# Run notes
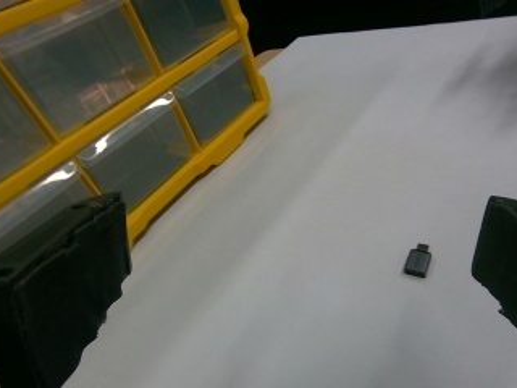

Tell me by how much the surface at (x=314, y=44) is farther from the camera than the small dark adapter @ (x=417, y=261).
16.1 in
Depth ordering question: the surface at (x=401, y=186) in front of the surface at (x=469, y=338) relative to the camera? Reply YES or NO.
NO
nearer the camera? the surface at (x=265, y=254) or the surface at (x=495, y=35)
The surface at (x=265, y=254)
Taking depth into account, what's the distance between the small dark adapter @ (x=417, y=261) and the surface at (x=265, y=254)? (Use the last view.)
4.6 in
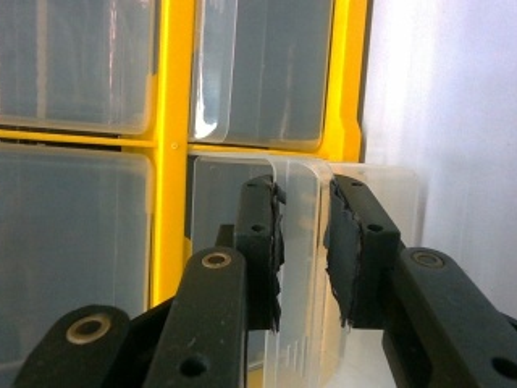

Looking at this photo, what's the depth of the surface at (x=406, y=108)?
7.1 in
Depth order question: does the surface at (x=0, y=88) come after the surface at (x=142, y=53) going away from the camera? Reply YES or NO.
NO
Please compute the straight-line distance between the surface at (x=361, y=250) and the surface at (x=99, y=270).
4.2 in
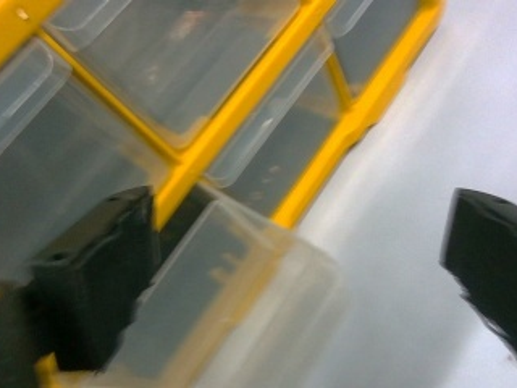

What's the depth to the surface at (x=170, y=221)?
7.4 in
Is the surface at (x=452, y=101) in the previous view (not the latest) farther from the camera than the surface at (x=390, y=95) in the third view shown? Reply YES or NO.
NO
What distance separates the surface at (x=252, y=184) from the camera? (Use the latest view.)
8.9 in
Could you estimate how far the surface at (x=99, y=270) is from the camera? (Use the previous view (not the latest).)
5.5 in
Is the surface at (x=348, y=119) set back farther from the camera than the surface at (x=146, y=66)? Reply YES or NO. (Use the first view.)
YES
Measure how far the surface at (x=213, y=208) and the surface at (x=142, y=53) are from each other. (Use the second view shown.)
2.7 in
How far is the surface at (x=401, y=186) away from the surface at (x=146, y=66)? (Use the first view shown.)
10.4 in
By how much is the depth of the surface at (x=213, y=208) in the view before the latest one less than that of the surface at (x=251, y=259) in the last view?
3.5 in
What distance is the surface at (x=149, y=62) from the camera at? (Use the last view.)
6.1 in
